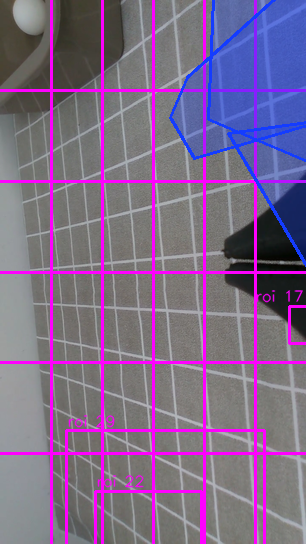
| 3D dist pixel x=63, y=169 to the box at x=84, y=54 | 15.6 cm. |
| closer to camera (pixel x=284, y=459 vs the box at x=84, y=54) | Pixel x=284, y=459. |
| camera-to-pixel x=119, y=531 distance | 42.2 cm. |
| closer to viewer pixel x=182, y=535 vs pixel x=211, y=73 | Pixel x=211, y=73. |
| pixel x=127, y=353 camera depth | 39.2 cm. |
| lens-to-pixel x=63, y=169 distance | 46.2 cm. |
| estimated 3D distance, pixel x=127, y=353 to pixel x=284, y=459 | 18.0 cm. |
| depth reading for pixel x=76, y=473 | 48.4 cm. |
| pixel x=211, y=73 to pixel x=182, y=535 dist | 39.0 cm. |
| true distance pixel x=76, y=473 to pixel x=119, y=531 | 9.2 cm. |
